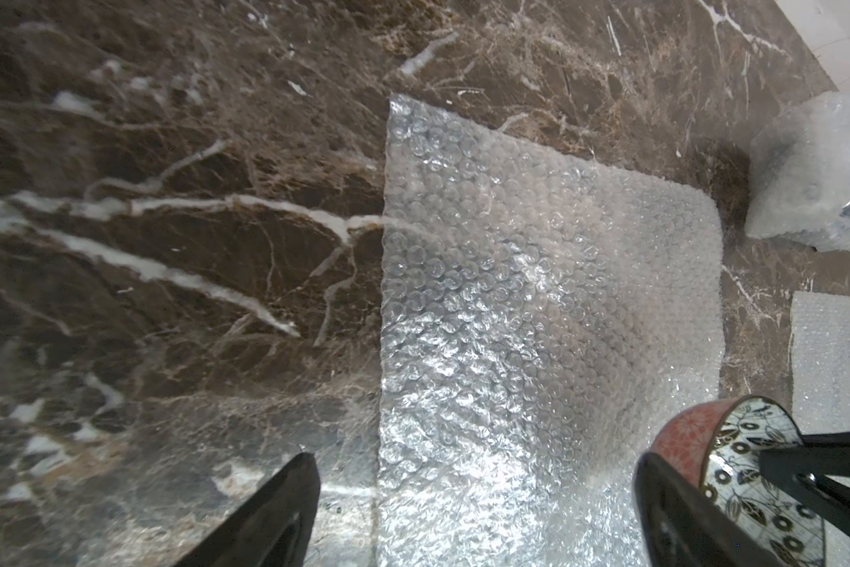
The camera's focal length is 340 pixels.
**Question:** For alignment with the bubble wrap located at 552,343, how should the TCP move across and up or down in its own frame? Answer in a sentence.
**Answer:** Go 4.9 cm right and 4.1 cm down.

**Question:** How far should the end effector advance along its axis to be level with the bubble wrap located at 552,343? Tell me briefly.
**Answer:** 11.2 cm or so.

